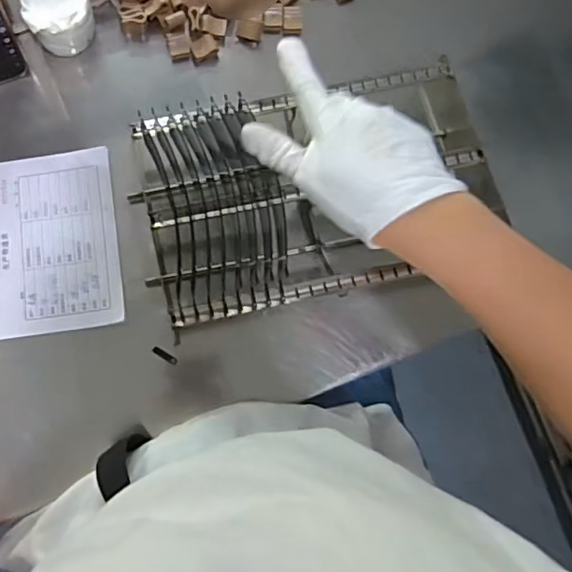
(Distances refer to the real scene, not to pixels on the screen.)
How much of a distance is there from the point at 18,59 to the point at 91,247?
0.695 feet

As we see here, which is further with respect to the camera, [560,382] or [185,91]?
[185,91]

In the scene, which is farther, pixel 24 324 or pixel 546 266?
pixel 24 324

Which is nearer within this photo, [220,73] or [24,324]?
[24,324]

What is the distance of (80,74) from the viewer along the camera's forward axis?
0.590 meters

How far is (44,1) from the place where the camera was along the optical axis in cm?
50.2

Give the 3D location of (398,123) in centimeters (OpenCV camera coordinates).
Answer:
(7.3, -11.3, 40.4)

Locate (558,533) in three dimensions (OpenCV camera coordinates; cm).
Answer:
(24.4, 22.7, 63.3)

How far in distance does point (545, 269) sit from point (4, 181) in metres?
0.456

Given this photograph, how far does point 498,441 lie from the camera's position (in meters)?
0.686

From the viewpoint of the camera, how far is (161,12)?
560 mm

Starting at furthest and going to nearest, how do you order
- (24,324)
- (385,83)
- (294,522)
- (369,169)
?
(385,83)
(24,324)
(369,169)
(294,522)

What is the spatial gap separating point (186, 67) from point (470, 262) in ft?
1.196

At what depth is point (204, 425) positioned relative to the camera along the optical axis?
1.580 feet

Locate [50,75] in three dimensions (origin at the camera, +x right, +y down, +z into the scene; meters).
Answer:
(-0.259, -0.233, 0.571)

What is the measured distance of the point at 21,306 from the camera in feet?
1.634

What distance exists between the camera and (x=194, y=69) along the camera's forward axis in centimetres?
58.0

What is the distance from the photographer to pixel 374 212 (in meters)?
0.368

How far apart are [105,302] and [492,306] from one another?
315 millimetres

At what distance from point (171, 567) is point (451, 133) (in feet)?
1.570

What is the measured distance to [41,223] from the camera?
20.22 inches

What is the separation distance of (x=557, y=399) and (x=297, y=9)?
1.459 ft

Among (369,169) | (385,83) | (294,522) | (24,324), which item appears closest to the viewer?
(294,522)
